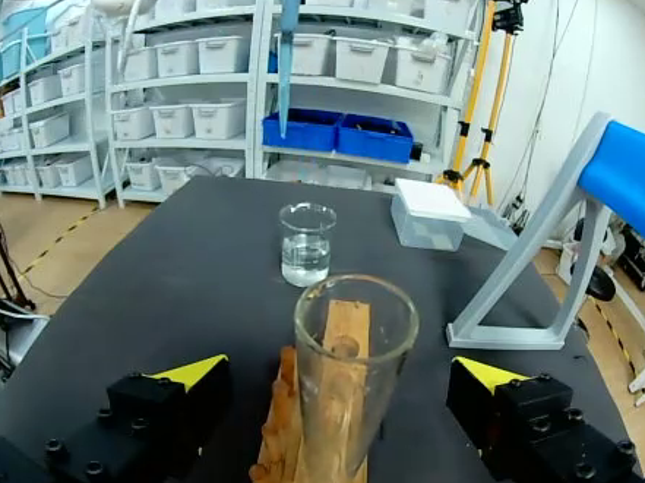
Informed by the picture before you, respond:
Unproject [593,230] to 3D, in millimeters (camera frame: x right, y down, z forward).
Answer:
(257, -14, 210)

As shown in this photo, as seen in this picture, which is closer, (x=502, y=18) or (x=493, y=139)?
(x=502, y=18)

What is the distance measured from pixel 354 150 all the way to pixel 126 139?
1612 mm

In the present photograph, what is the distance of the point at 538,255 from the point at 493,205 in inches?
22.40

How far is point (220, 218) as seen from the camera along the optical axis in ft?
1.623

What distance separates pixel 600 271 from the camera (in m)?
1.181

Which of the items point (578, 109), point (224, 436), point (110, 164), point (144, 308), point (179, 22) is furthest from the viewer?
point (110, 164)

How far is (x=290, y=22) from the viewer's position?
0.153 metres

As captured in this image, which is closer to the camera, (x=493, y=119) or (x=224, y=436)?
(x=224, y=436)

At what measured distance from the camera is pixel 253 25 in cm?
138.7

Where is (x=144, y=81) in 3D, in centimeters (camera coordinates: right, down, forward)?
(-119.1, -105.8, 158.8)

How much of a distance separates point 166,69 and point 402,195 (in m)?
1.929

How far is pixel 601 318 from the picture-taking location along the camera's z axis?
1401 millimetres

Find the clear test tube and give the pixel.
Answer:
(350, 366)

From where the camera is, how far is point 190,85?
2025 millimetres

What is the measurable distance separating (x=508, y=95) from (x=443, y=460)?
2423 mm

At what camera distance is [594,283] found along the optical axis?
1104 millimetres

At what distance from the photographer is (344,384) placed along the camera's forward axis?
0.066 meters
